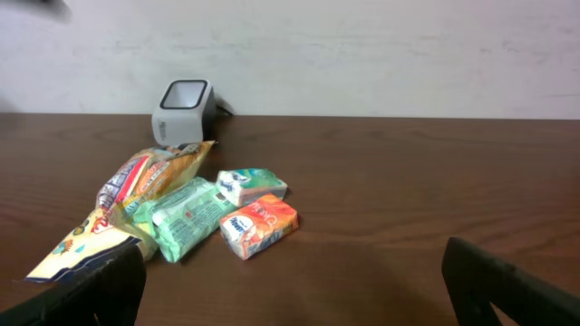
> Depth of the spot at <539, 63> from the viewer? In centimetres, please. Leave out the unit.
52.3
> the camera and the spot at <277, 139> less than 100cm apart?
yes
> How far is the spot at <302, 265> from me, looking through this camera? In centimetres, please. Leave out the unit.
28.9
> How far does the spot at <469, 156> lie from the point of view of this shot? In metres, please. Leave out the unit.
0.453
